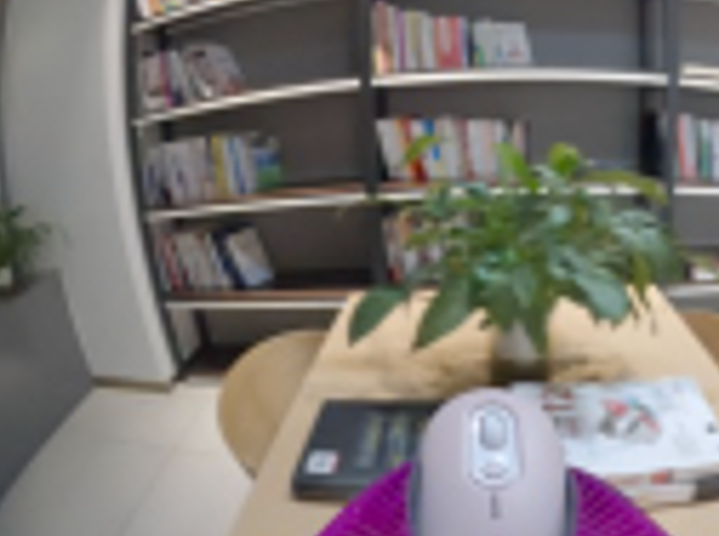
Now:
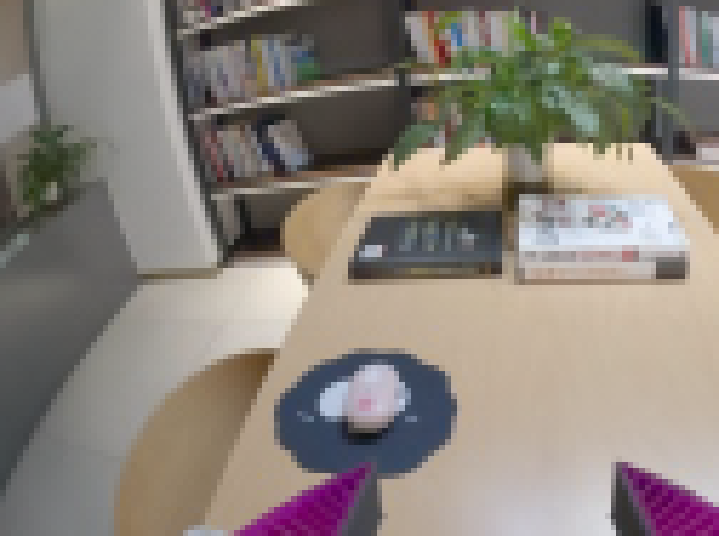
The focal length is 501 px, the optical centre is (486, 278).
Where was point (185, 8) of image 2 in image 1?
[145, 93]
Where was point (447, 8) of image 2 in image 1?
[424, 114]
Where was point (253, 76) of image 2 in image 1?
[213, 179]
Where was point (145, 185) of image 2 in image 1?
[98, 285]
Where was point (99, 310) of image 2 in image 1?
[50, 411]
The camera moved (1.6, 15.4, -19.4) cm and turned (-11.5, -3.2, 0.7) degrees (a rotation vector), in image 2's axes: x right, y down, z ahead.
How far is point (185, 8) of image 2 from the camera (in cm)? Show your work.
In image 1: (145, 93)
Lens distortion: too large to triangulate
Estimated depth ≈ 178.3 cm
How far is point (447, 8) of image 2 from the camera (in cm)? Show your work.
In image 1: (424, 114)
Lens distortion: too large to triangulate
Estimated depth ≈ 202.2 cm
